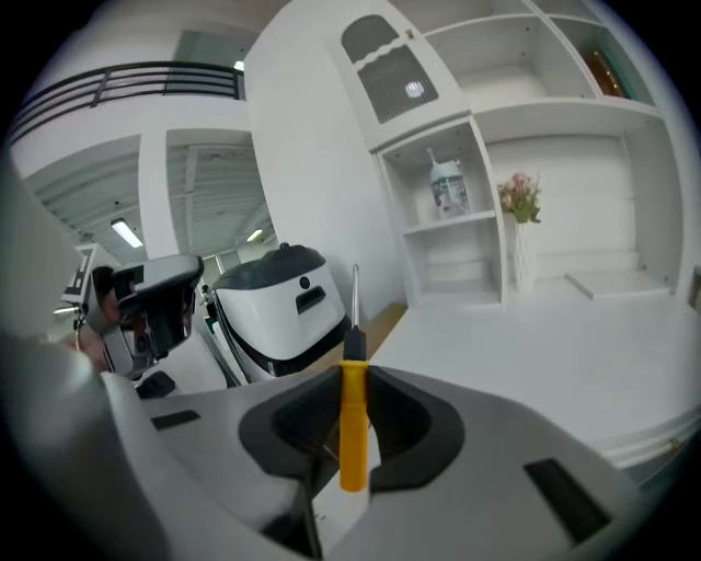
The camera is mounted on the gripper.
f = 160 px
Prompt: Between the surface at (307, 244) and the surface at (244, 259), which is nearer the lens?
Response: The surface at (307, 244).

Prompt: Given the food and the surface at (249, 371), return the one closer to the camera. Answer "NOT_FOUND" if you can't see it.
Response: NOT_FOUND

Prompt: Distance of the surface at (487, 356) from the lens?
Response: About 10.0in.

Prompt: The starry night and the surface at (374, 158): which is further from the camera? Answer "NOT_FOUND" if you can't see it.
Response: NOT_FOUND

